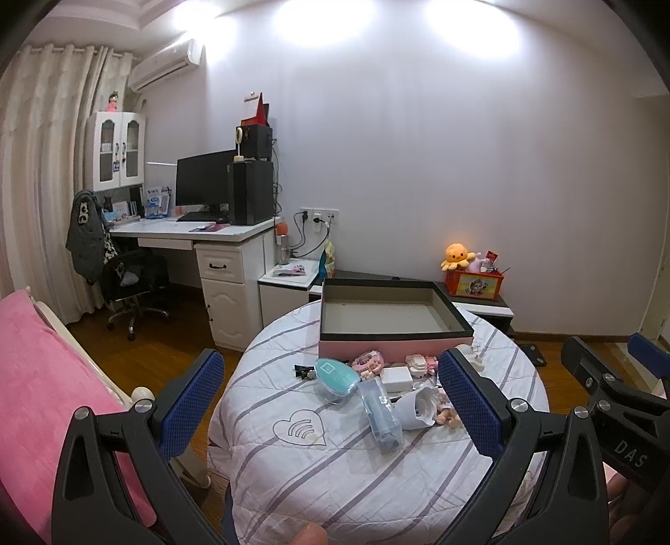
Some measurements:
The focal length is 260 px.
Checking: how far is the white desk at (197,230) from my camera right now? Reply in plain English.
Seen from the camera, the white desk at (197,230) lies at a depth of 129.3 cm.

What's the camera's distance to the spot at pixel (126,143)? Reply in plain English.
The estimated depth of the spot at pixel (126,143) from the camera is 152.3 cm.

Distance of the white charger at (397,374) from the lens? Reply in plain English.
Measured from the camera, the white charger at (397,374) is 37.2 cm away.

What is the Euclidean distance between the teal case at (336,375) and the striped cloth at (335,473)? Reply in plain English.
Straight-line distance, the teal case at (336,375) to the striped cloth at (335,473): 14.7 cm.

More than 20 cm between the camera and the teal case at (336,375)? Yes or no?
Yes

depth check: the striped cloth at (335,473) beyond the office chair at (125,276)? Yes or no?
No

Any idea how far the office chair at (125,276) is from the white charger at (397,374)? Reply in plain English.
The distance from the office chair at (125,276) to the white charger at (397,374) is 180.5 cm.

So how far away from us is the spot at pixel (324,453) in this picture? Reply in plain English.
From the lens, the spot at pixel (324,453) is about 25.5 cm away.

